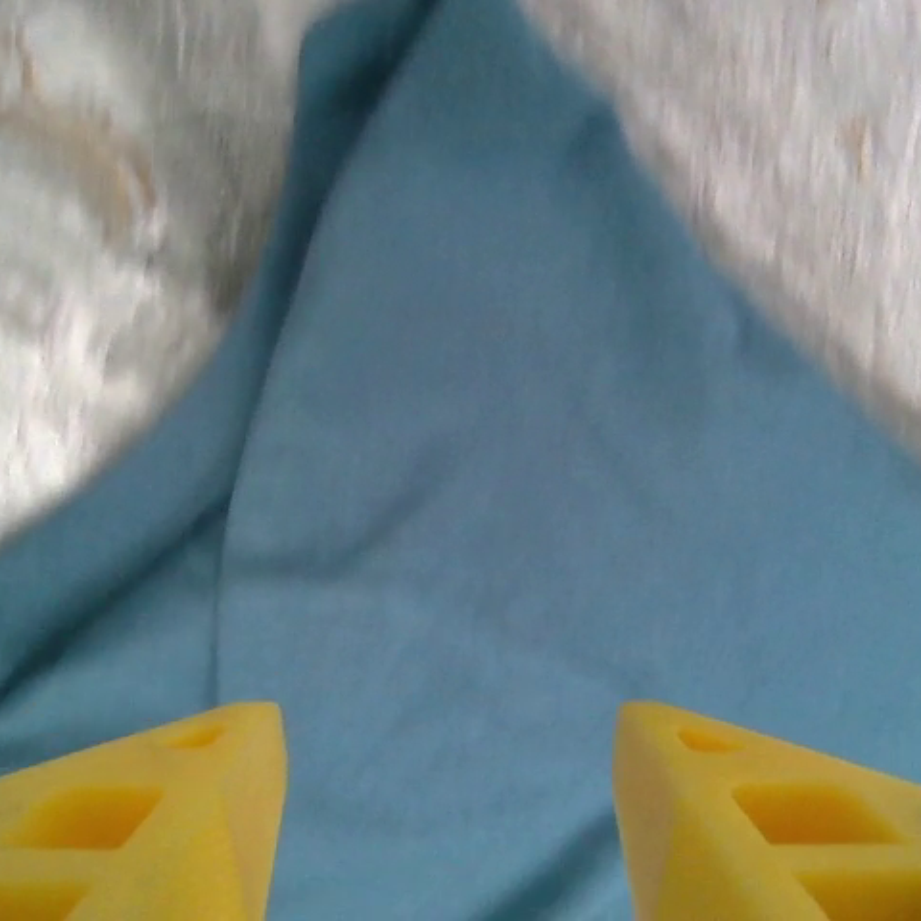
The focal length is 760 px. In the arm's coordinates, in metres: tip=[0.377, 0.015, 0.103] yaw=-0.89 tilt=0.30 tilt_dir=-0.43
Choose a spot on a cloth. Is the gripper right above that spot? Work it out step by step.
Cloth: pixel (494, 480)
Spot straight below the gripper: (342, 497)
Error right in the picture ≈ 0.036 m
Error up in the picture ≈ 0.000 m
Picture right, in the arm's axes = (cos(yaw), sin(yaw)) = (cos(-0.89), sin(-0.89)) = (0.629, -0.777)
Picture up, in the arm's axes = (-sin(yaw), cos(yaw)) = (0.777, 0.629)
Move = error right × picture right + error up × picture up = 0.036 × (0.629, -0.777) + 0.000 × (0.777, 0.629) = (0.023, -0.028) m
Goal = tip + move = (0.377, 0.015) + (0.023, -0.028) = (0.400, -0.013) m
Length of the move = √(0.023² + (-0.028)²) = 0.036 m
Lined up (within 0.02 m)? 0.036 ≥ 0.02, so no
